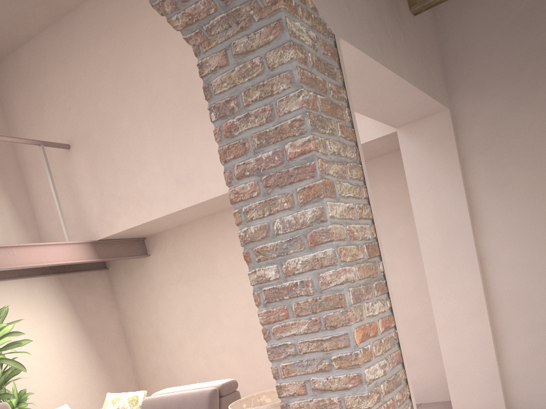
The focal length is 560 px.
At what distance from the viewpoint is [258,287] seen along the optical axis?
2188 millimetres

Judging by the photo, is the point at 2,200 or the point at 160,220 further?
the point at 2,200

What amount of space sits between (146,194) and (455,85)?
2.94 meters

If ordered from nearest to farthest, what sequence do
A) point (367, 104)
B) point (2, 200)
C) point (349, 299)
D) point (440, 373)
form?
point (349, 299), point (367, 104), point (440, 373), point (2, 200)

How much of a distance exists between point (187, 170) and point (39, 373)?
102 inches

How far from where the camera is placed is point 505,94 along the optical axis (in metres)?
3.95

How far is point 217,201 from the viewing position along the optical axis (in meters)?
5.39

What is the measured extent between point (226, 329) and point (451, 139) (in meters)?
3.13

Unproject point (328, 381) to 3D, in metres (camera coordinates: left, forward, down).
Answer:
(-0.21, 2.01, 0.65)

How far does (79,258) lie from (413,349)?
3377 millimetres

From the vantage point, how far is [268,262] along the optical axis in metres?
2.16

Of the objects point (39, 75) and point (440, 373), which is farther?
point (39, 75)

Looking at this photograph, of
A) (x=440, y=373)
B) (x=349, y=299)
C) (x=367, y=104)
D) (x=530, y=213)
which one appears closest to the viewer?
(x=349, y=299)

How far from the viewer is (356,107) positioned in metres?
3.53

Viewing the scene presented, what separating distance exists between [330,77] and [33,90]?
4804 millimetres

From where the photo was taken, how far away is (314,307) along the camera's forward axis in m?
2.05

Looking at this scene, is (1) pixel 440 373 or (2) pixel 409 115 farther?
(1) pixel 440 373

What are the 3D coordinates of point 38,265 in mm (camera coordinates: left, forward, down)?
(2133, 5264, 556)

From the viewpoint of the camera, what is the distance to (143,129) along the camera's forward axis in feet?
18.3

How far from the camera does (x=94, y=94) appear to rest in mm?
5903

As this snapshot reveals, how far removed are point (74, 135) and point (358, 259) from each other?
460 centimetres

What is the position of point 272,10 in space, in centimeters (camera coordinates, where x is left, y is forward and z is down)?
(0, 216, -63)

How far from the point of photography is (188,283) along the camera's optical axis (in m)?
6.22
